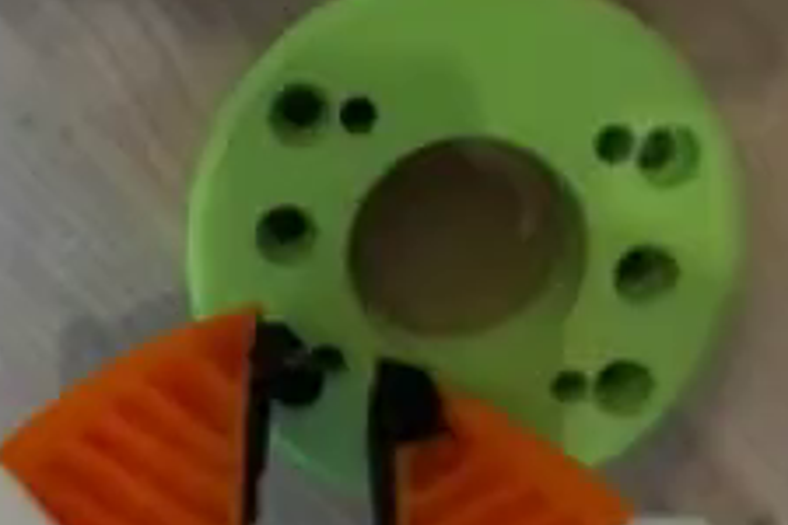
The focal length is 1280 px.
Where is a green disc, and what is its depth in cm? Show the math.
Position in the image: (467, 194)
Edge pixels: (190, 242), (737, 195)
Apparent span = sqrt((737 - 190)^2 + (242 - 195)^2) = 549 px
Actual span ≈ 8.6 cm
Distance from the camera = focal length * actual span / apparent span = 1280 * 8.6 / 549 = 20.1 cm
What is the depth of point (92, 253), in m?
0.22
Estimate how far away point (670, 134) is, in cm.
20.1
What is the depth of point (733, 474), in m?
0.23
